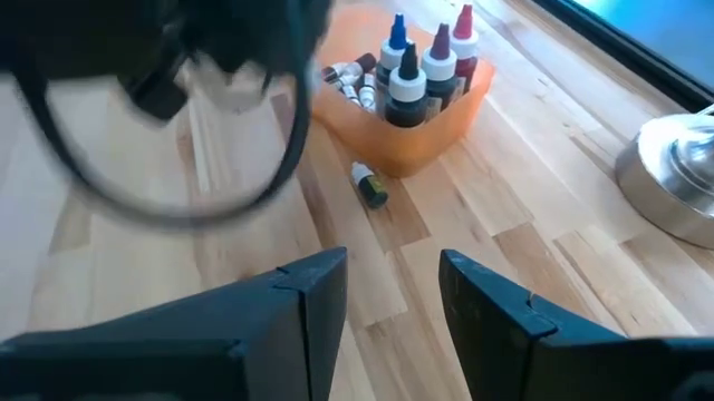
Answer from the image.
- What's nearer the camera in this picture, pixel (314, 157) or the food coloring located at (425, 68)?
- the food coloring located at (425, 68)
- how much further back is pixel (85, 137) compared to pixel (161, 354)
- ~34.4 centimeters
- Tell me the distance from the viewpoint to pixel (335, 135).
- ~37.0 centimeters
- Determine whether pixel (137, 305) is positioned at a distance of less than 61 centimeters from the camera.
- yes
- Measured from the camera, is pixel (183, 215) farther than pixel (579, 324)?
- yes
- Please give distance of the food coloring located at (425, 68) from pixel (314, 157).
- ~13.7 centimeters
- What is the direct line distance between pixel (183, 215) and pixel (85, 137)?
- ~16.9 centimeters
